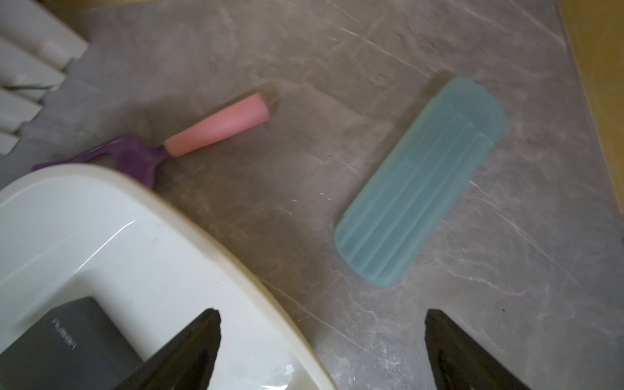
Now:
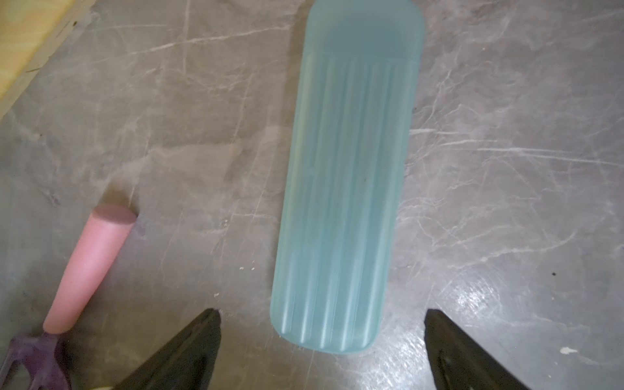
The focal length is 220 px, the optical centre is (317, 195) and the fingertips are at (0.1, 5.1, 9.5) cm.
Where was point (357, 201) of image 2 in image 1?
[420, 199]
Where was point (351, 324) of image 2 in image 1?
[381, 269]
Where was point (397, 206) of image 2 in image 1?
[440, 217]
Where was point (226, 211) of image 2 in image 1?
[332, 152]
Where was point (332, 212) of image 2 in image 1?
[402, 195]
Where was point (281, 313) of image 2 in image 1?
[342, 235]
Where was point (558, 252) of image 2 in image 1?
[511, 298]
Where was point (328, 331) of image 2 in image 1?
[366, 264]
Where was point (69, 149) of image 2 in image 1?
[247, 44]
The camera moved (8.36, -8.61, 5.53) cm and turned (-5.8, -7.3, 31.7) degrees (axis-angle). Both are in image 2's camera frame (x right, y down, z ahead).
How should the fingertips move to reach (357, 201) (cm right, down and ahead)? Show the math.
Same point in image 1: (420, 199)
Lens distortion: small
Corrected for the turn = (420, 199) rotated by (5.8, 7.3, -31.7) degrees = (436, 110)
Parallax in y = 110 - 201 = -91 px
Pixels from centre = 110 - 195 = -85 px
Depth = (focal length * move down - pixels from centre * move ahead) / parallax = (220 * (-8.61) - (-85) * 5.53) / (-91) = (-1894.2 - (-470.05)) / (-91) = -1424.15 / (-91) = 15.7 cm
Right of the camera = (x - centre x) * depth / focal length = (357 - 317) * 15.7 / 220 = 2.9 cm
Down from the camera = (y - centre y) * depth / focal length = (201 - 195) * 15.7 / 220 = 0.4 cm
From the fingertips = (right, down, depth) - fingertips = (2.9, 0.4, 15.7) - (0.1, 5.1, 9.5) = (2.8, -4.7, 6.2) cm
Between the fingers? no
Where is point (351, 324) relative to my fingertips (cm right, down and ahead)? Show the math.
Same point in image 1: (381, 269)
Lens distortion: small
Corrected for the turn = (381, 269) rotated by (5.8, 7.3, -31.7) degrees = (435, 196)
Parallax in y = 196 - 324 = -128 px
Pixels from centre = 196 - 195 = 1 px
Depth = (focal length * move down - pixels from centre * move ahead) / parallax = (220 * (-8.61) - 1 * 5.53) / (-128) = (-1894.2 - 5.53) / (-128) = -1899.73 / (-128) = 14.8 cm
Right of the camera ~ 2.3 cm
Down from the camera ~ 8.1 cm
From the fingertips = (right, down, depth) - fingertips = (2.3, 8.1, 14.8) - (0.1, 5.1, 9.5) = (2.2, 3.0, 5.3) cm
Between the fingers? no
